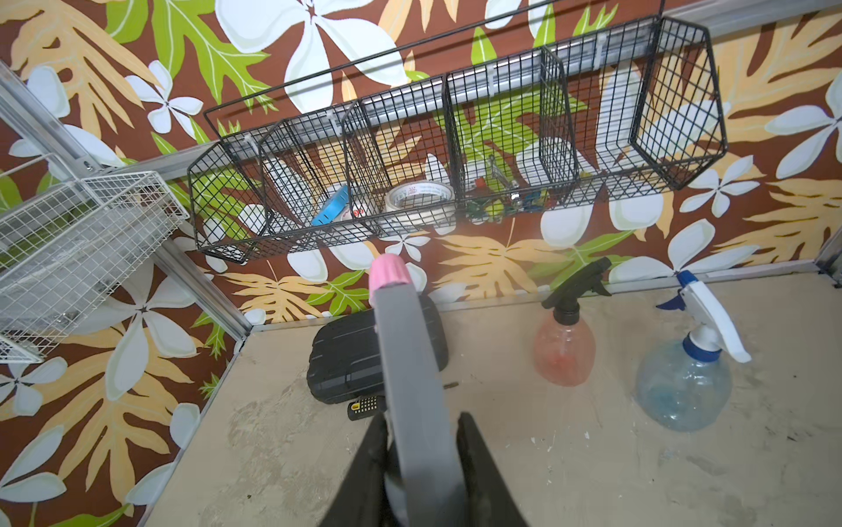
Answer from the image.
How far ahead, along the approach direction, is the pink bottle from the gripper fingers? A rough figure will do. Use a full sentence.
In the gripper's forward direction, the gap from the tips to the pink bottle measures 257mm.
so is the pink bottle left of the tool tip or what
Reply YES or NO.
NO.
